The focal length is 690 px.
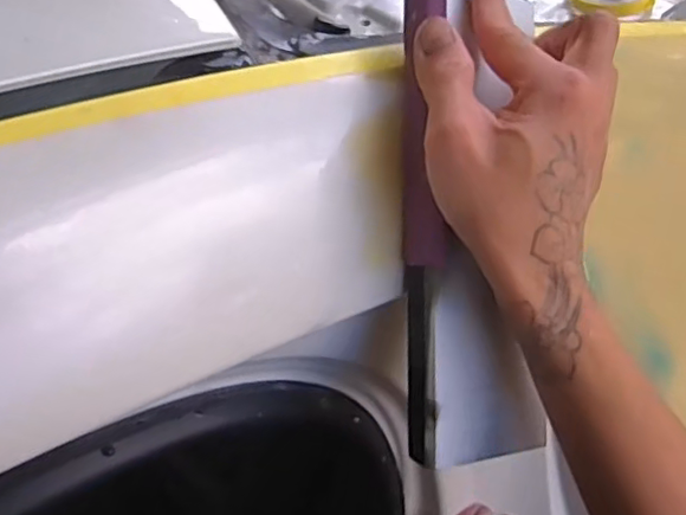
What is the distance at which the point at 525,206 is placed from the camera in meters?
0.267

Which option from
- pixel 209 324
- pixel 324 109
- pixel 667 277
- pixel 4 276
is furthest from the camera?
pixel 667 277

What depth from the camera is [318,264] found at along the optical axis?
0.433m

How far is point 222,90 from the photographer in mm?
296

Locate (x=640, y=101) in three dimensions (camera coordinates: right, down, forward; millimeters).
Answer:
(213, -112, 468)

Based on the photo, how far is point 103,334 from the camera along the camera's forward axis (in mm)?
397

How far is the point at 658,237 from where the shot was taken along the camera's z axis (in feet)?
1.539

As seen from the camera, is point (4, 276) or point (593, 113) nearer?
point (593, 113)

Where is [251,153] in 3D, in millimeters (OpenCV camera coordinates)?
(-50, -59, 390)

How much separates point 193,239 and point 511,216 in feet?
0.666

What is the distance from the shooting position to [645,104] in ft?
1.542

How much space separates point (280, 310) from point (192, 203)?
91 mm

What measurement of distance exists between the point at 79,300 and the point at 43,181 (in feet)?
0.241

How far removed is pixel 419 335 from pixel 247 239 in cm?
14.1

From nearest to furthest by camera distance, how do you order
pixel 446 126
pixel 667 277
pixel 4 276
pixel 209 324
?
pixel 446 126 < pixel 4 276 < pixel 209 324 < pixel 667 277

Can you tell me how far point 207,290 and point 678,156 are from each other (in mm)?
340

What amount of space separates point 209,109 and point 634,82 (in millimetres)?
299

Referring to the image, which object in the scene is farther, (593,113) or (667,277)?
(667,277)

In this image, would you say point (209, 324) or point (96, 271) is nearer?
point (96, 271)

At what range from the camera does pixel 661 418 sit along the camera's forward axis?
0.889ft

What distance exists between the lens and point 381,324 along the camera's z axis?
0.384 metres

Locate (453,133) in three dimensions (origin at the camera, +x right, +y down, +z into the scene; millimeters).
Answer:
(45, -50, 272)

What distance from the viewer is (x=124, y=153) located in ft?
1.169
